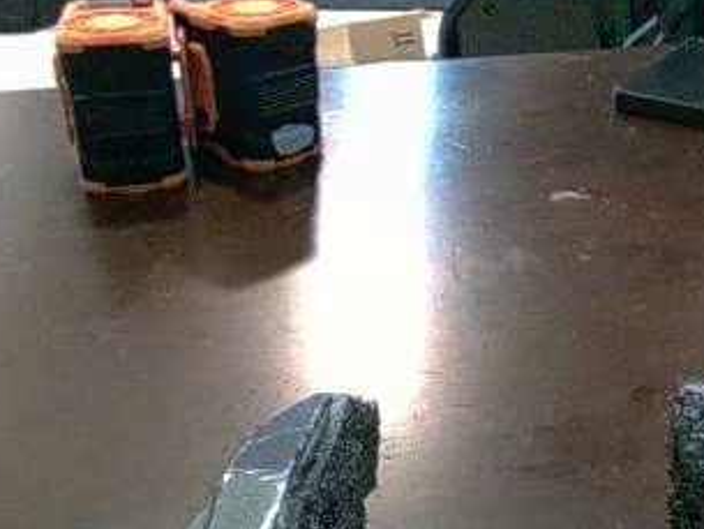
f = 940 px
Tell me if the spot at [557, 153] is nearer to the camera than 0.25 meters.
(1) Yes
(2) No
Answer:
2
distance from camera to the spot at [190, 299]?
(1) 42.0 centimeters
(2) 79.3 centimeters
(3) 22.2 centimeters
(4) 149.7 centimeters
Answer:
1
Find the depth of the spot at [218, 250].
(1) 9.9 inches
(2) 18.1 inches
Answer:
2
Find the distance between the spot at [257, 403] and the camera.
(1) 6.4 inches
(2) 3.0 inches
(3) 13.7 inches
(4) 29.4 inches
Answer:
3
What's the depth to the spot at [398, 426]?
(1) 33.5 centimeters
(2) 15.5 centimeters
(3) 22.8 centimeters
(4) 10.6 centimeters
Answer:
1
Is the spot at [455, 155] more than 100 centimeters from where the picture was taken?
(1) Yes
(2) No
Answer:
2
